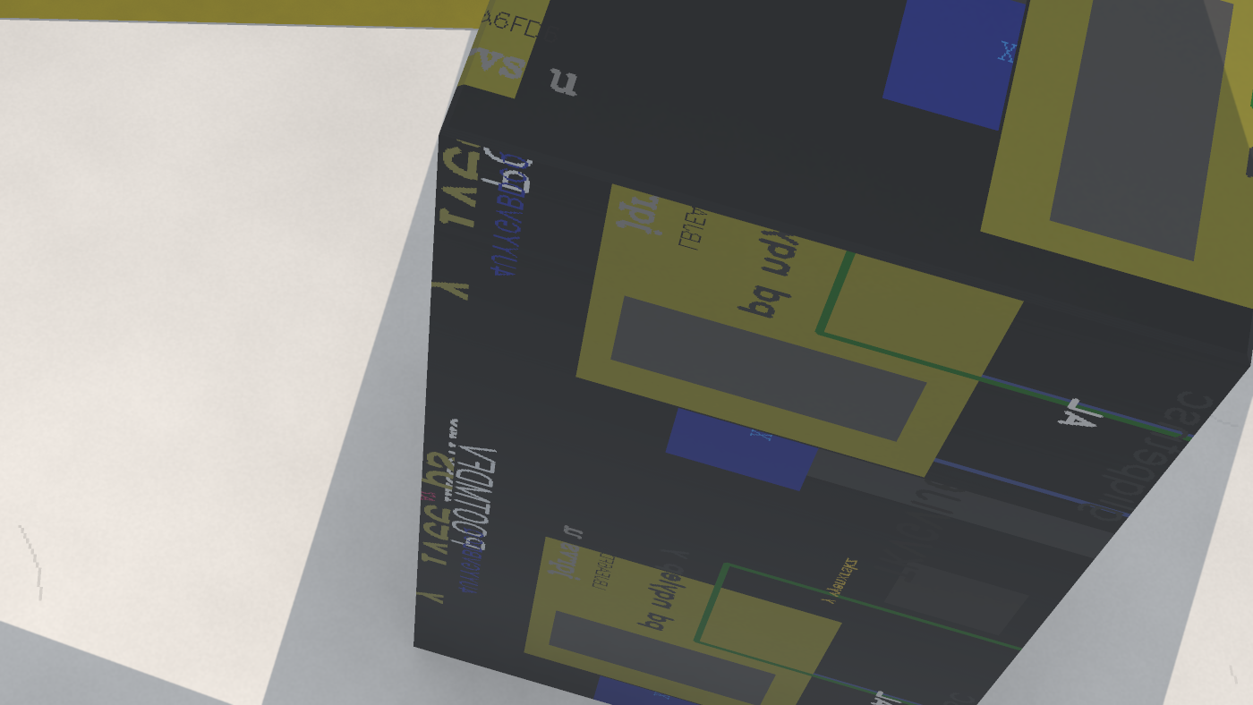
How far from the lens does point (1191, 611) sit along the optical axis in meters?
0.393

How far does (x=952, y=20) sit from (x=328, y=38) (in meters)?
0.217

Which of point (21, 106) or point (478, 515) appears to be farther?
point (21, 106)

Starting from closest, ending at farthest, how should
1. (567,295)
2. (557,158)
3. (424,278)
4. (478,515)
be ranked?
(557,158), (567,295), (478,515), (424,278)

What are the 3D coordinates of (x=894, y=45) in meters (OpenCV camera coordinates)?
(0.031, -0.035, 0.239)

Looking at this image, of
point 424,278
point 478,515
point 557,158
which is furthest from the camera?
point 424,278

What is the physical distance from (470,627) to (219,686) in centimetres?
4.7

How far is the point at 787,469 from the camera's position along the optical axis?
275 mm

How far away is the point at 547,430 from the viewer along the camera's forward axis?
28.4 cm

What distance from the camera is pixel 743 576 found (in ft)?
1.012

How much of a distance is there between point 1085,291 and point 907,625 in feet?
0.311

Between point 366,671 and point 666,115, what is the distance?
0.558ft

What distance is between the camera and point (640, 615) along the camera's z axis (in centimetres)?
33.2

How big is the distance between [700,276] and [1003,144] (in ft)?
0.122

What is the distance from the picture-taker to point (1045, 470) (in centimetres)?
25.7

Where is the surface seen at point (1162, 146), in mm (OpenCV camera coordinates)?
(61, -23, 237)

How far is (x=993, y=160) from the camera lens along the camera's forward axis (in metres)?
0.233

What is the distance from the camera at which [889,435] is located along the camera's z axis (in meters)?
0.260

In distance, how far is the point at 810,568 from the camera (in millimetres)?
300

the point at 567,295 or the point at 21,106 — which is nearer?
the point at 567,295

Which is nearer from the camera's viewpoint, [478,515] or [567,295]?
[567,295]

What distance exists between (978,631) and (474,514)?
7.7cm

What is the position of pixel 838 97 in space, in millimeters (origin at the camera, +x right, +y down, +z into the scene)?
(24, -29, 235)
